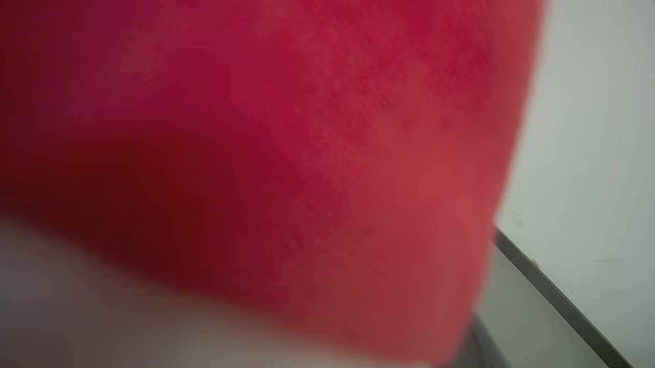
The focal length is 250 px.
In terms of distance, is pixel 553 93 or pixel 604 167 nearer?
pixel 604 167

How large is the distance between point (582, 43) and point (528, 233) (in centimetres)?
41.0

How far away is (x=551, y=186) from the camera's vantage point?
535mm

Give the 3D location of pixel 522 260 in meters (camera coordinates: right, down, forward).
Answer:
(0.489, 0.197, 0.621)

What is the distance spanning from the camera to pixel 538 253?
58.1 centimetres

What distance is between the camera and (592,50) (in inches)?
17.11

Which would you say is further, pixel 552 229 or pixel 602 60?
pixel 552 229

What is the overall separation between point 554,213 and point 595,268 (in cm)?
12.7

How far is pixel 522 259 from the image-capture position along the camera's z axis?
2.036ft

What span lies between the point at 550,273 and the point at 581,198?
192mm

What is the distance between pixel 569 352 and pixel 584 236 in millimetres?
270

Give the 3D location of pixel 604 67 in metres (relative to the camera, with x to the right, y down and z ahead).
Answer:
(0.498, -0.207, 0.425)

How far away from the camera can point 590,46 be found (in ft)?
1.435

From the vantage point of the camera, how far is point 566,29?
0.465 meters

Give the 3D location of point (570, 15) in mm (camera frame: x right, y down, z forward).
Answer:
(465, -320, 454)

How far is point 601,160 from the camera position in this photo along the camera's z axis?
453 millimetres

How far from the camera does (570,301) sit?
53.2 centimetres

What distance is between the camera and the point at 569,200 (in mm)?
509

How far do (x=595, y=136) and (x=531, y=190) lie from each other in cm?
16.3

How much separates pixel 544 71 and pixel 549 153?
17.4 centimetres
